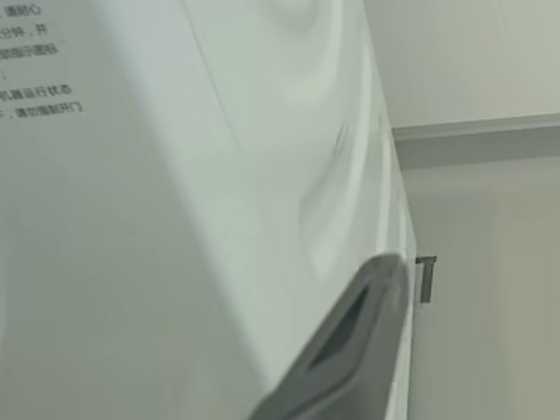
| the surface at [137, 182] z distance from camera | 27 cm |
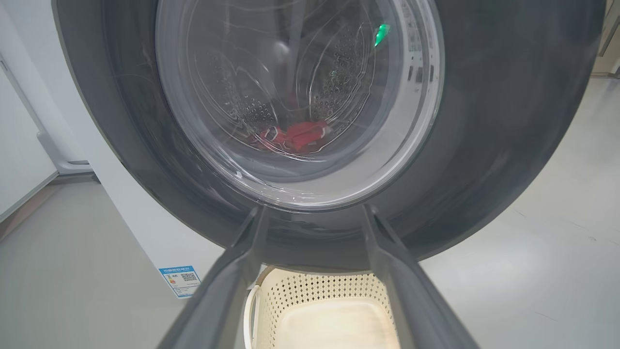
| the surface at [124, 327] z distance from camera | 48 cm |
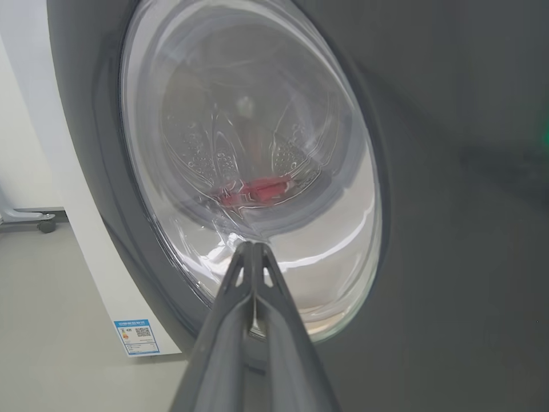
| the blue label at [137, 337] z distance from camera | 50 cm |
